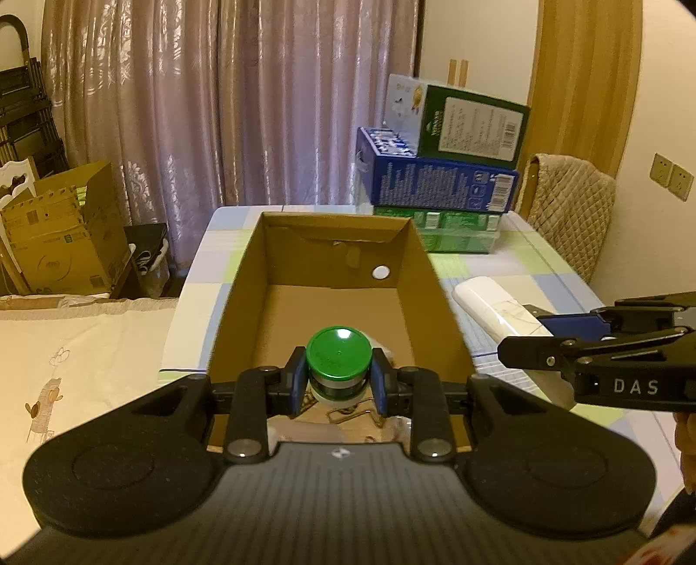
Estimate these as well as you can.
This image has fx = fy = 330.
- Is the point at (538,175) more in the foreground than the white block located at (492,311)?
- nope
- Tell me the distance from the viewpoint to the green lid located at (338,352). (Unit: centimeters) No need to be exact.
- 14 centimeters
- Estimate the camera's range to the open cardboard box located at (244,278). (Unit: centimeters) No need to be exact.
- 35 centimeters
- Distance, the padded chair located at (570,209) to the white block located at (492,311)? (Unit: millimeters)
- 843 millimeters
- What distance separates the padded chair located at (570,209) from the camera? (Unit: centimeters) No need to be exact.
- 76 centimeters
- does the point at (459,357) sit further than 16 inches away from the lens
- nope
